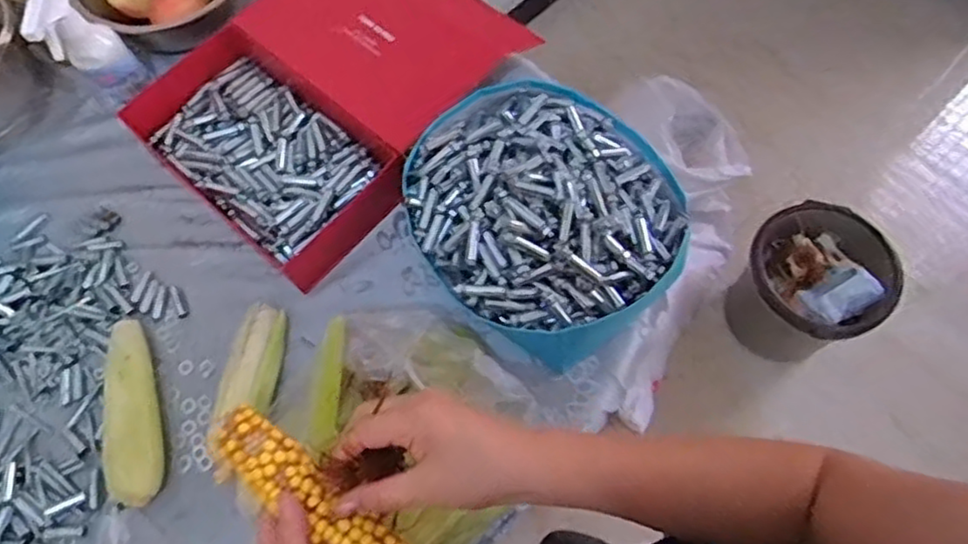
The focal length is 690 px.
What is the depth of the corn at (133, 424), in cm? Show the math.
Opposite edges: (133, 319), (133, 507)
Actual span ≈ 19.5 cm
Span in the image = 507 − 319 = 188 px
Distance from the camera = focal length × actual span ÷ span in the image = 690 × 19.5 ÷ 188 = 71.6 cm
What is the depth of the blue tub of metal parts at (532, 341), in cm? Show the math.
Opposite edges: (450, 107), (633, 321)
Actual span ≈ 30.6 cm
Span in the image = √((633 − 450)² + (321 − 107)²) = 282 px
Distance from the camera = focal length × actual span ÷ span in the image = 690 × 30.6 ÷ 282 = 74.9 cm
